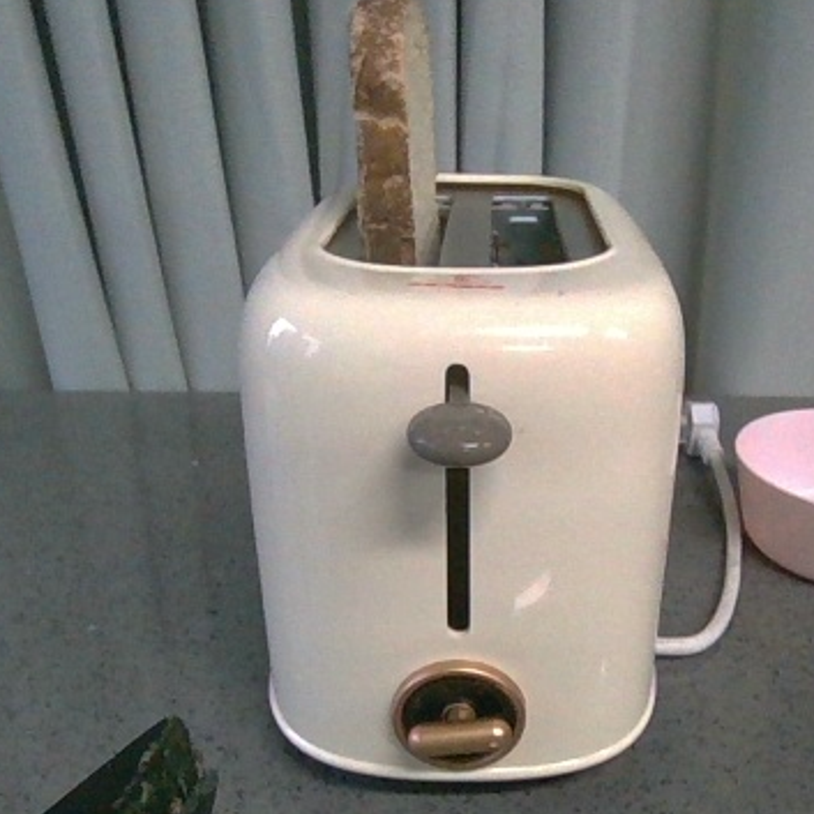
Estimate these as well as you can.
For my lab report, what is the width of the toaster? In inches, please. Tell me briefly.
It's about 4.6 in across.
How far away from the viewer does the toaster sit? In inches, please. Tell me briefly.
Looks like 8.3 in.
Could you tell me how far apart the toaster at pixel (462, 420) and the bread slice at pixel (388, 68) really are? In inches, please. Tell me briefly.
It comes to 5.2 in.
